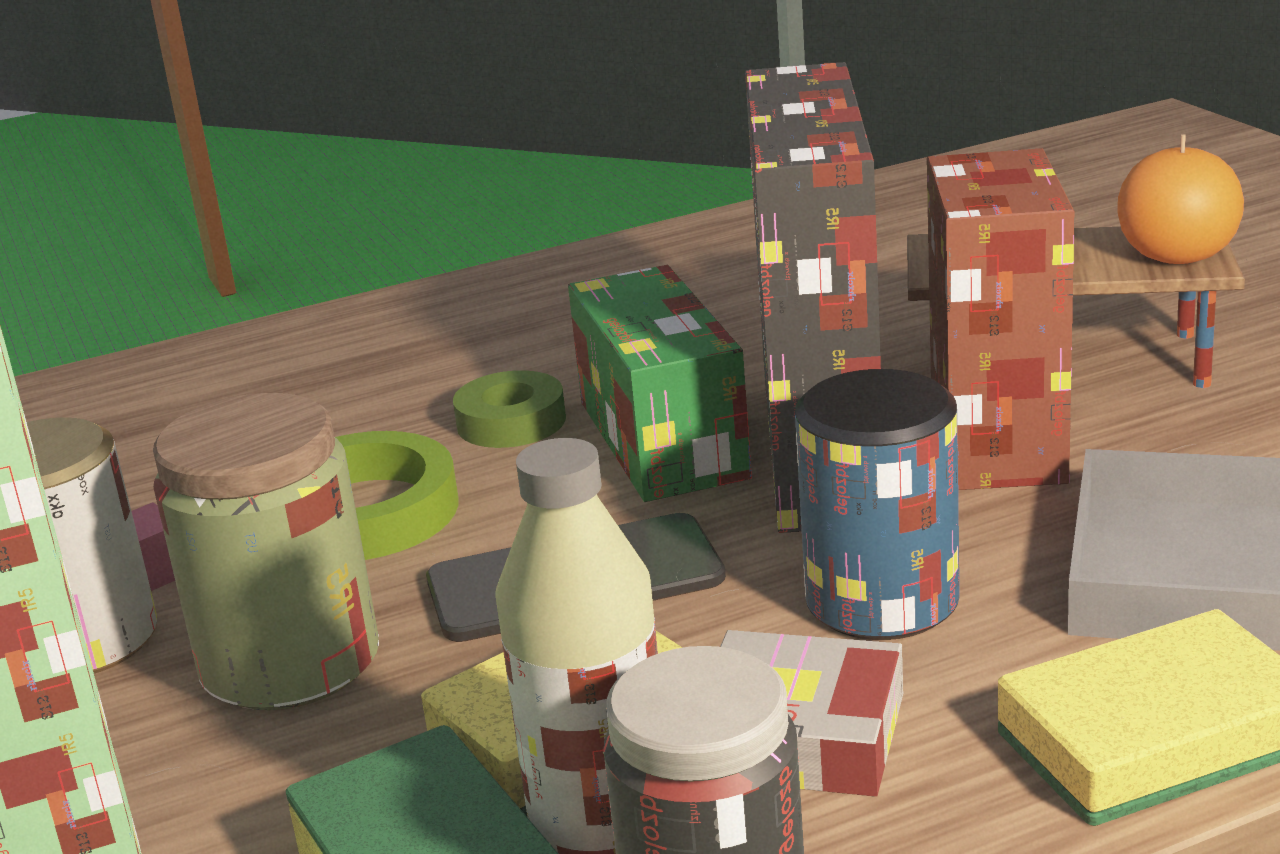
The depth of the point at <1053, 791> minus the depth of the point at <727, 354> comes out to -22 cm.
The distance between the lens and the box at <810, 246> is 88 cm.
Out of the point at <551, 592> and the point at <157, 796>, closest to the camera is the point at <551, 592>.
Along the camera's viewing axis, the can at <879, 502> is 82 cm out.
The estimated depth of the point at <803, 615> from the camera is 88 cm.
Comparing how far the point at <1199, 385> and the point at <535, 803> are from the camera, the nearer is the point at <535, 803>.
